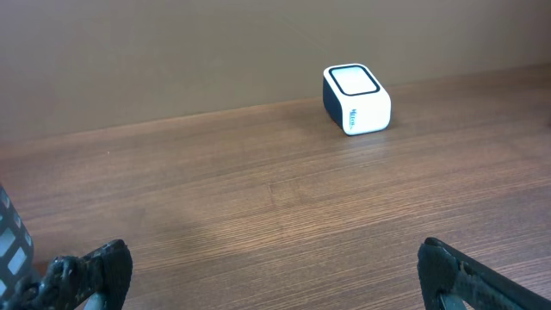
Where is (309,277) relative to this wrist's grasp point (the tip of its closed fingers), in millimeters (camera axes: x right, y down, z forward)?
(32, 80, 166)

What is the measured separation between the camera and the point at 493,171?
374 mm

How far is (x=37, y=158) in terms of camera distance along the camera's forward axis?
479mm

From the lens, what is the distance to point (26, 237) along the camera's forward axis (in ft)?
0.844

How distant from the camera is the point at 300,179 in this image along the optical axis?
38.8 centimetres

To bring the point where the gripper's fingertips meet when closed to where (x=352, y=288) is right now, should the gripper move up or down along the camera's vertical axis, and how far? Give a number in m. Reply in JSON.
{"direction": "down", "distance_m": 0.085}

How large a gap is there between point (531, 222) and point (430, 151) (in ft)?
0.501

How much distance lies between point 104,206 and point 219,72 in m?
0.328

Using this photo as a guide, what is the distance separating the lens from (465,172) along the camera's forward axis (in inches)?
14.87

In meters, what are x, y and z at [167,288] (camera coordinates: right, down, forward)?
(-0.102, 0.125, 0.260)

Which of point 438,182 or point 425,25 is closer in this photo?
point 438,182

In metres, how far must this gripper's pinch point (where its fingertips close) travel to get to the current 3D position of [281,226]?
0.226

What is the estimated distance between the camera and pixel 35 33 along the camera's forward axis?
465mm

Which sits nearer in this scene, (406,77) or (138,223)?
(138,223)

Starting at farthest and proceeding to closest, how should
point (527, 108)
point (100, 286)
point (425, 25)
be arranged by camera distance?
point (425, 25) > point (527, 108) > point (100, 286)

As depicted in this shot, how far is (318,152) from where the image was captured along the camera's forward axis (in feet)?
1.451

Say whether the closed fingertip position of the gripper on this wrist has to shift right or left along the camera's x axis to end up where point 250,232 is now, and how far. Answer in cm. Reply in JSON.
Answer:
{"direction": "left", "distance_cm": 2.8}

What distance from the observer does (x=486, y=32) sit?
65.0cm

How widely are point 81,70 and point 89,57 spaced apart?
3.1cm

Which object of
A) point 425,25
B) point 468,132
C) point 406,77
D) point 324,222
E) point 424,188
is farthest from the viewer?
point 406,77

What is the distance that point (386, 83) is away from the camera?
2.175 ft

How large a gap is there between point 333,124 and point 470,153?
219mm

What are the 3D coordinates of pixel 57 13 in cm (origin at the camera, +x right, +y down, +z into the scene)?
(-36.3, -23.6, 45.7)

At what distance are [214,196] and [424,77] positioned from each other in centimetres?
59.3

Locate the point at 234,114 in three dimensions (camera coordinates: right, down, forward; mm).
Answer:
(-88, -87, 583)

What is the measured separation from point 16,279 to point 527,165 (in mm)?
594
